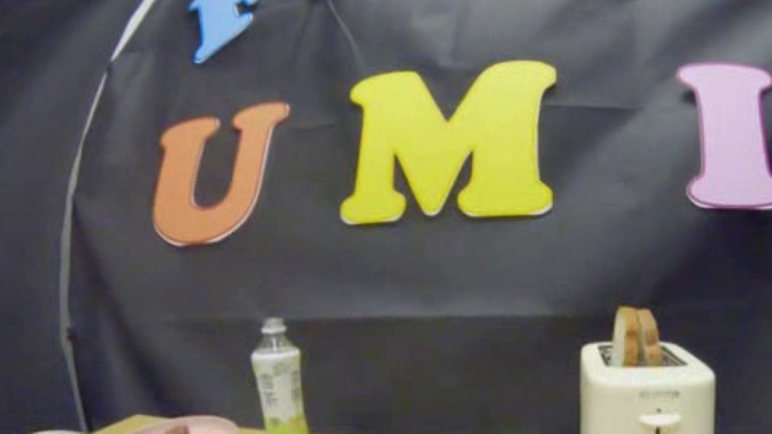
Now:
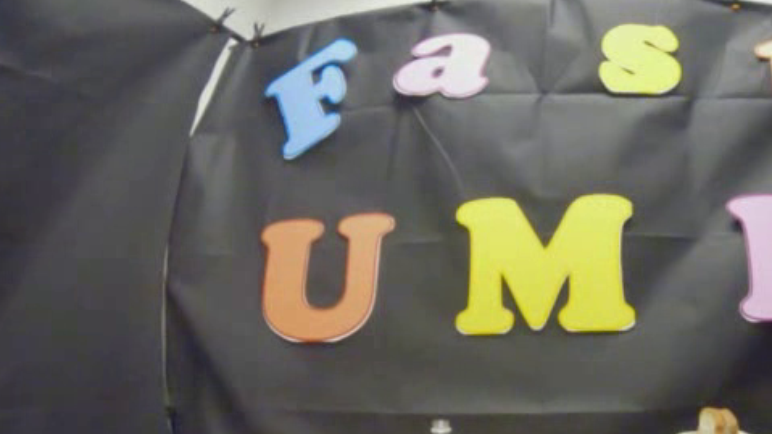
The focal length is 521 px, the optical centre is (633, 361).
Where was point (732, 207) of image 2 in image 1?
[684, 75]
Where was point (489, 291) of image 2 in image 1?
[379, 172]
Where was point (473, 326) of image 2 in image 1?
[359, 214]
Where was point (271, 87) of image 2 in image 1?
[195, 1]
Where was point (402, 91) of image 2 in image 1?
out of view
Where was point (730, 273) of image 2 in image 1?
[678, 150]
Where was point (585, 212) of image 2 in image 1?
[498, 80]
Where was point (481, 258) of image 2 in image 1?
[373, 137]
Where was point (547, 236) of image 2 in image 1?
[451, 108]
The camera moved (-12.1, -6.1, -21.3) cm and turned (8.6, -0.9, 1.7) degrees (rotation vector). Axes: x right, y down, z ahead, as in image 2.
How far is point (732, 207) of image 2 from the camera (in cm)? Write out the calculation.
Match in image 1: (684, 75)
Lens distortion: too large to triangulate
Estimated depth ≈ 99.8 cm
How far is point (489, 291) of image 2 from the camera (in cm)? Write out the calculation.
Match in image 1: (379, 172)
Lens distortion: too large to triangulate
Estimated depth ≈ 95.8 cm
